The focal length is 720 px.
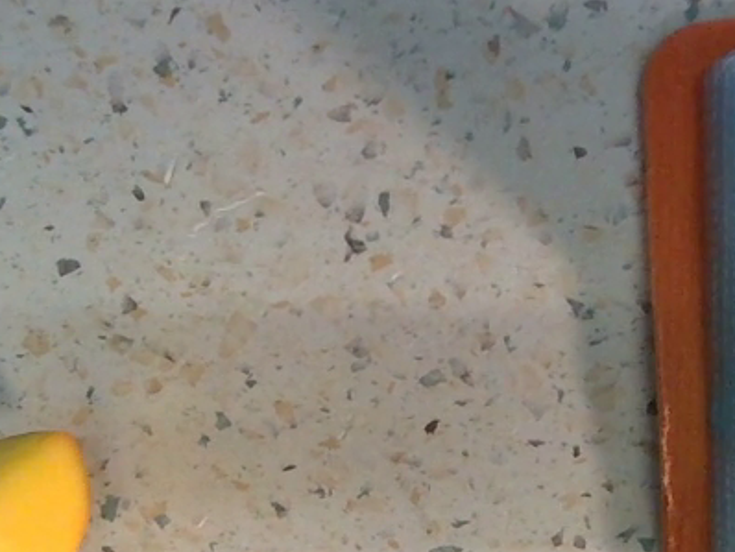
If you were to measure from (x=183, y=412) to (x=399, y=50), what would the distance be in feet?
0.185

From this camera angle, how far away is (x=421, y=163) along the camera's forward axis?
9.1 centimetres

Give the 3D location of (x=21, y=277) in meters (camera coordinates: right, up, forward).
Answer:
(-0.045, 0.000, 0.098)

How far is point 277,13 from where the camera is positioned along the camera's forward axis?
8.7 cm

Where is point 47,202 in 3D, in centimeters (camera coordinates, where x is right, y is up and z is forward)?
(-4.1, 1.0, 9.5)

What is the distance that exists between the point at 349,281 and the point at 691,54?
0.171ft

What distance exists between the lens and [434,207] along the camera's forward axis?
0.092m

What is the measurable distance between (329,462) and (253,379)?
1.6 cm

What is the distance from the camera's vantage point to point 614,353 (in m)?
0.097

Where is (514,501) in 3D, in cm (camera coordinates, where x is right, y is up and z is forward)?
(2.1, -3.2, 10.4)

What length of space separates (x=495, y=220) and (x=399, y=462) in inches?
1.45

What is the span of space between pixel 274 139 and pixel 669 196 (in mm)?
51

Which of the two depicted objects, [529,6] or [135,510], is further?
[135,510]

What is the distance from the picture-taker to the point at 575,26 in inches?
3.34

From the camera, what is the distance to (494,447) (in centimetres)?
10.1

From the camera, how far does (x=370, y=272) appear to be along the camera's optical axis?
0.095 metres

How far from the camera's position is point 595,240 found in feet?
0.303

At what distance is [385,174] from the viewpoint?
9.1cm

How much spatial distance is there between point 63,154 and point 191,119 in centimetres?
1.7
